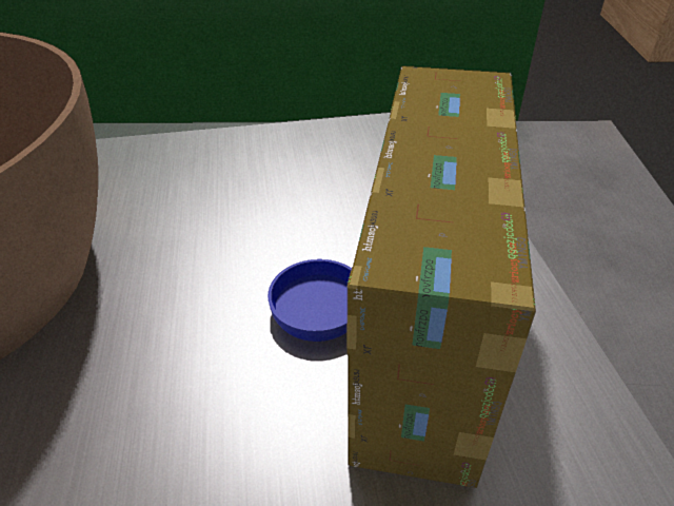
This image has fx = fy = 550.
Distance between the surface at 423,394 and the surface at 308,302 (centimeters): 13 cm
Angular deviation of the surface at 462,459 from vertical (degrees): 0°
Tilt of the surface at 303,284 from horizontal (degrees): 1°
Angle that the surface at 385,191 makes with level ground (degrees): 0°
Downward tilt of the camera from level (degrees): 42°
